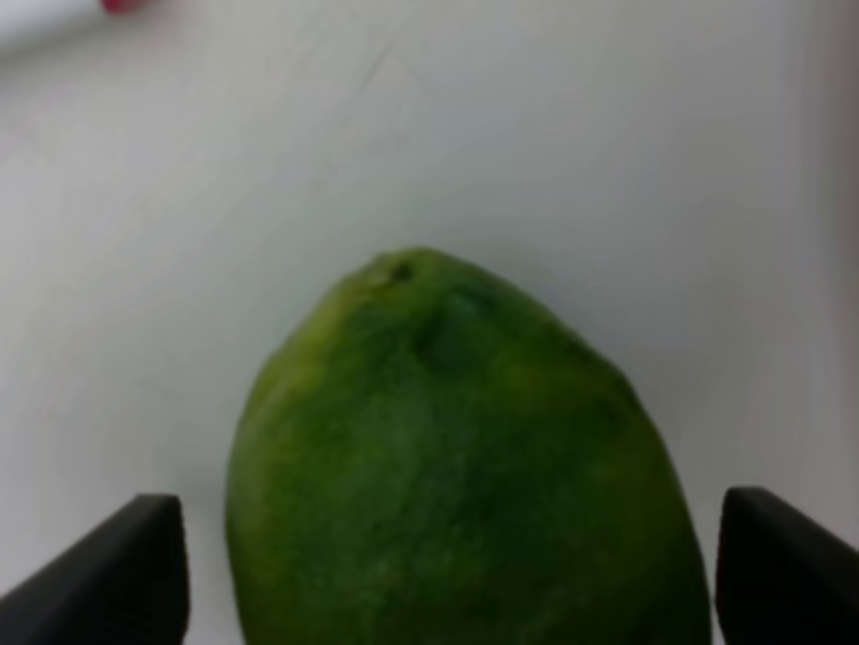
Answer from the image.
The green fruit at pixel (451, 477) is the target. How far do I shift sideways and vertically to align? left by 0.1 inches, up by 1.0 inches
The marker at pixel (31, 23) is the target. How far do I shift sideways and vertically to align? left by 2.3 inches, up by 2.7 inches
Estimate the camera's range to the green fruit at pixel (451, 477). 3.4 inches
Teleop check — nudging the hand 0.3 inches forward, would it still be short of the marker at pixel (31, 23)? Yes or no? yes
